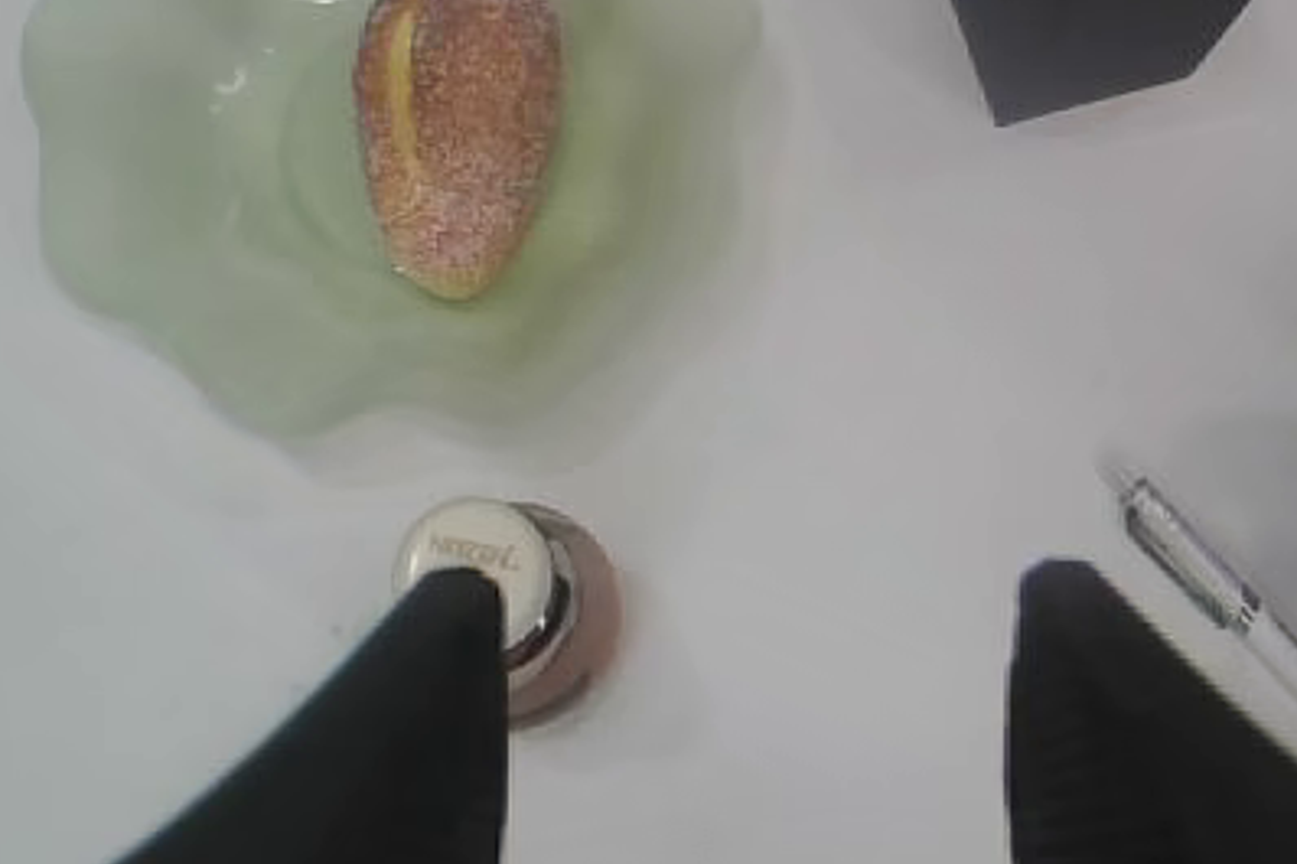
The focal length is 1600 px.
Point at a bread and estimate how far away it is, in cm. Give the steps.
Position in the image: (457, 73)
Edges: (360, 122), (555, 122)
Span in pixels = 555 - 360 = 195 px
Actual span: about 5.7 cm
Depth = focal length * actual span / span in pixels = 1600 * 5.7 / 195 = 46.8 cm
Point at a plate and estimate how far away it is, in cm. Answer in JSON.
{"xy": [190, 47], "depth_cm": 51.9}
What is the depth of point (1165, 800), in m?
0.085
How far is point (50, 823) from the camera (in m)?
0.468
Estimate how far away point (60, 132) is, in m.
0.473
